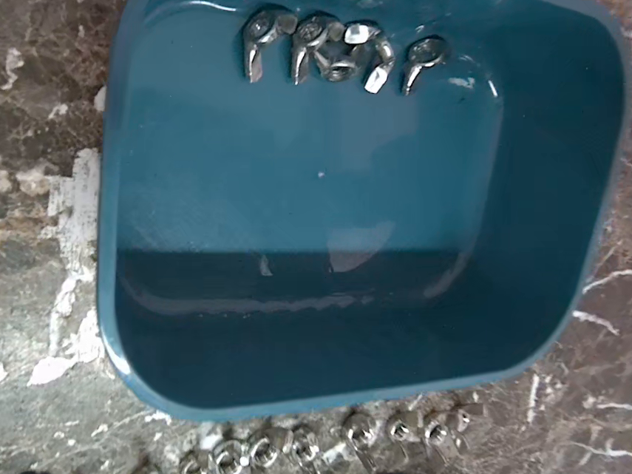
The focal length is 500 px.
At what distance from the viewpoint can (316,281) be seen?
0.272 m

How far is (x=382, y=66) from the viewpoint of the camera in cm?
25.0

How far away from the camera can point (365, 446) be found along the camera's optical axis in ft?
1.058

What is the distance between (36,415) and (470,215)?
0.254 meters

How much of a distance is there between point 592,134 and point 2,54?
0.268m

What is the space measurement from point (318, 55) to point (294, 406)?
0.473 ft

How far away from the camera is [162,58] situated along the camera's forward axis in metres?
0.197

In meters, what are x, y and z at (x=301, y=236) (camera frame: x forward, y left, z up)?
(0.259, 0.010, 0.001)

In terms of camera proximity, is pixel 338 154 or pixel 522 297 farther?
pixel 522 297

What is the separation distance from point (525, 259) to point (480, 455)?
17.2 cm

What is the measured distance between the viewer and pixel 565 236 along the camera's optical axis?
0.925 feet

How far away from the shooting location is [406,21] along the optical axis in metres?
0.249

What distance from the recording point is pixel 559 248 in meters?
0.284

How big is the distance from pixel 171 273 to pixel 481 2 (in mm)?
172

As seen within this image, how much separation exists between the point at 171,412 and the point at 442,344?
154 mm

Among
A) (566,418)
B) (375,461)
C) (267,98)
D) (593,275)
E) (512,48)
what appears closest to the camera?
(267,98)

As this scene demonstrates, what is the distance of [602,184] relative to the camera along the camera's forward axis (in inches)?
10.60

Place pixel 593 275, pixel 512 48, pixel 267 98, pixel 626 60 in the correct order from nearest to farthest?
pixel 267 98
pixel 626 60
pixel 512 48
pixel 593 275

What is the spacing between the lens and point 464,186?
0.310 meters

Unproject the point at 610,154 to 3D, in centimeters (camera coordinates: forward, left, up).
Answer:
(26.7, -13.3, 3.7)

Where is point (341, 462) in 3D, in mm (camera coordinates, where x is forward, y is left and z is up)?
(324, -12, -131)

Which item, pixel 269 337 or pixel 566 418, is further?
pixel 566 418
